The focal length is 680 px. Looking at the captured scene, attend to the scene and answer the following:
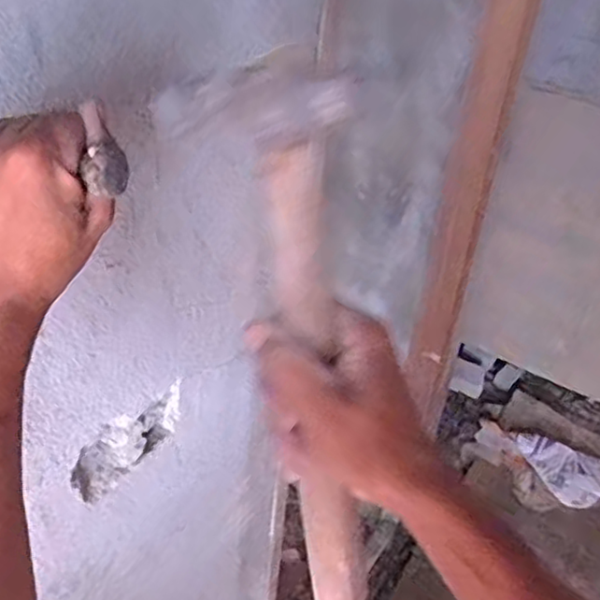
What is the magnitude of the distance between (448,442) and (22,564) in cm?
228.4

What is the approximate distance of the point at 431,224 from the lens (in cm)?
188.5

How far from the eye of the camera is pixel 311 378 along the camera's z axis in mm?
338

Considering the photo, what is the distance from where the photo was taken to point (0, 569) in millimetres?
295

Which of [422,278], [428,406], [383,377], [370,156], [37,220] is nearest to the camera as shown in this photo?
[37,220]

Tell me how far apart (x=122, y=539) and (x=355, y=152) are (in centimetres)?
122.8

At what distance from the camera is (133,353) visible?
0.66m

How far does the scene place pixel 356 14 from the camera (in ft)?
4.75

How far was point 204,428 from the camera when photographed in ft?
2.66

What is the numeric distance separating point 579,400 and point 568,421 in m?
0.15

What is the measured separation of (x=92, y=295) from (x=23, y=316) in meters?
0.25

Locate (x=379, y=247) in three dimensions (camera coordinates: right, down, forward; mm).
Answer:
(224, -148, 1901)

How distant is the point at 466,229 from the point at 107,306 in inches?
61.12

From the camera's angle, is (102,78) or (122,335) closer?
(102,78)

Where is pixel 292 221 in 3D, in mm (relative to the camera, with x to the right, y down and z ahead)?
(-3, -38, 325)

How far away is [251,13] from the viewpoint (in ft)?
2.04

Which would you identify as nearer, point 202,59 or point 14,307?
point 14,307

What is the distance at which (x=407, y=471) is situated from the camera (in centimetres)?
34.7

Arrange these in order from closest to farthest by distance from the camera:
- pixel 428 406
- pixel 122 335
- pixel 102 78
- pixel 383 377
pixel 383 377
pixel 102 78
pixel 122 335
pixel 428 406

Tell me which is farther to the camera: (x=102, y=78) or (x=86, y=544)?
(x=86, y=544)

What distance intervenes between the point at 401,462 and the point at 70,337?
340 millimetres

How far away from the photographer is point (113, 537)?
73.8cm

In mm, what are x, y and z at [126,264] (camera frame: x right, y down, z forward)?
(-152, -31, 599)
